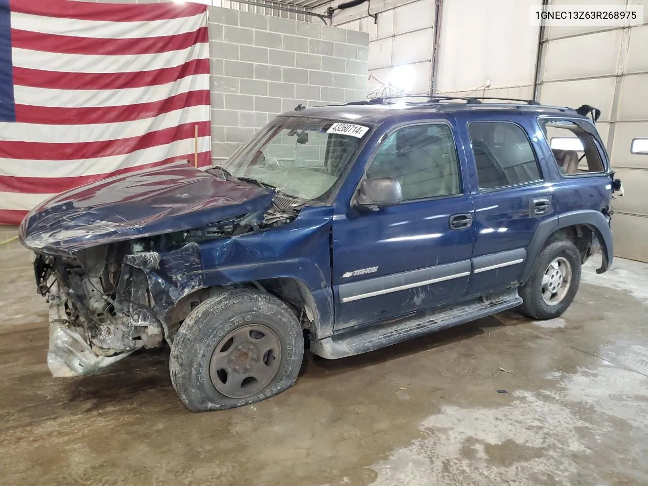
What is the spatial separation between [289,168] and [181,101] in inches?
157

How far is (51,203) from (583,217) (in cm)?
439

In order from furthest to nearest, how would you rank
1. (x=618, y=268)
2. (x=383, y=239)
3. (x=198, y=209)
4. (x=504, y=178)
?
(x=618, y=268) > (x=504, y=178) > (x=383, y=239) > (x=198, y=209)

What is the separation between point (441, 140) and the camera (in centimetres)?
363

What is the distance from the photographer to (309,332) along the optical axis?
3.36 m

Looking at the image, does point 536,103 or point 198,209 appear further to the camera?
point 536,103

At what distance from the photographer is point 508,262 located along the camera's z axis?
404cm

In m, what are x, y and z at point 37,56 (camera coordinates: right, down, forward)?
(-3.68, -2.39, 6.22)

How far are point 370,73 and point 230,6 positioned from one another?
4.23 metres

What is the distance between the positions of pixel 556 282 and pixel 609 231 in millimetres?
760

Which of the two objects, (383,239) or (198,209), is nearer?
(198,209)

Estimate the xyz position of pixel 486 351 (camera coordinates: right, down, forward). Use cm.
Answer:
(137, 91, 407)

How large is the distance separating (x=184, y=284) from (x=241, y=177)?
4.09 feet

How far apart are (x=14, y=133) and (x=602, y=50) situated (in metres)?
8.93

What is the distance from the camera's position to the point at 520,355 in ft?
13.2

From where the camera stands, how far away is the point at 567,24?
8.45 metres

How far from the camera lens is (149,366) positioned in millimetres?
3570

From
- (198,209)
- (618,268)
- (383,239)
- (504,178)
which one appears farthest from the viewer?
(618,268)

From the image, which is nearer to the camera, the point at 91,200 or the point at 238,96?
the point at 91,200

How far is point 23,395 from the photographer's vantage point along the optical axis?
3125mm

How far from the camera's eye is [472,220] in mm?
3688

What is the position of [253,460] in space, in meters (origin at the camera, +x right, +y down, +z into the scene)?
(-0.38, 1.16, 2.59)

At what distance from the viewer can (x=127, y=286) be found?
2.81 m
